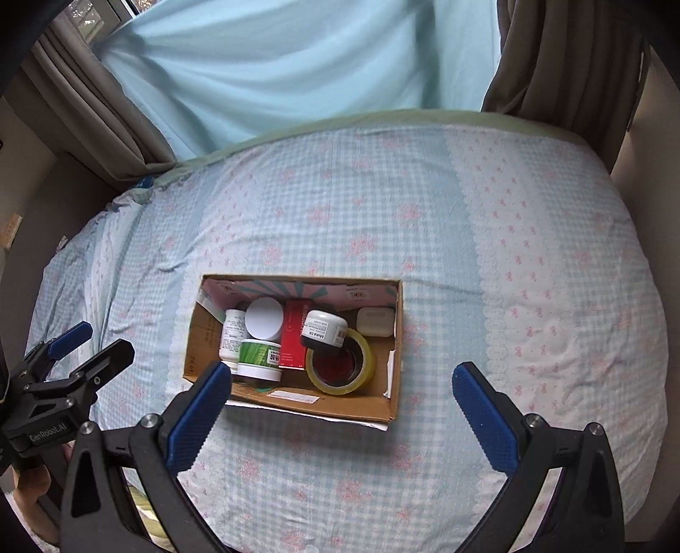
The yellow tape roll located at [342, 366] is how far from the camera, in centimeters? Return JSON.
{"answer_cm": 34.3}
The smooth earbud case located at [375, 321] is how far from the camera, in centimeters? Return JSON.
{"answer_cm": 37.2}
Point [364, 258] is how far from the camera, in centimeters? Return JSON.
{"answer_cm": 43.0}
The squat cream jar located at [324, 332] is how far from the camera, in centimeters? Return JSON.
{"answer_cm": 31.4}
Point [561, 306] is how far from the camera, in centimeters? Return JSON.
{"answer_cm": 31.6}
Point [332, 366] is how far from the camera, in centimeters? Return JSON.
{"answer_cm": 34.8}
